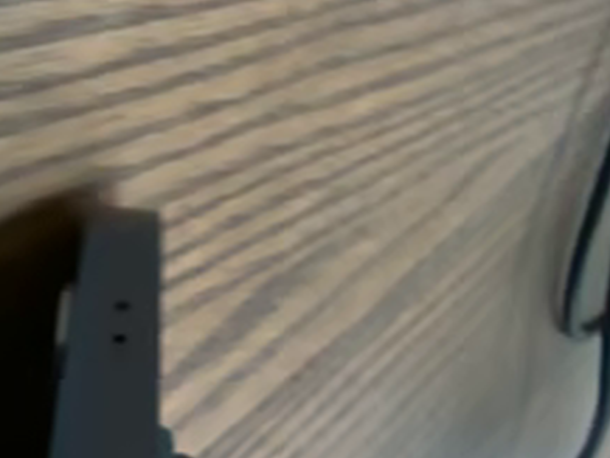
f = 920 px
In this picture, how far from the camera is the surface at (372, 327)? Measure in millimeters.
179 millimeters
Estimate the camera's range to the surface at (133, 231). Measure in millimeters.
93 millimeters
From the surface at (378, 448), how far is the surface at (192, 268)? Measure in millimeters.
110 millimeters
Compare the surface at (378, 448) with the surface at (172, 119): which one is closer to the camera?
the surface at (172, 119)
What distance is the surface at (184, 198) from the camera at? Measure in millimeters.
108 millimeters
For this photo, is the surface at (409, 32) or the surface at (192, 268) closer to the camera?
the surface at (192, 268)
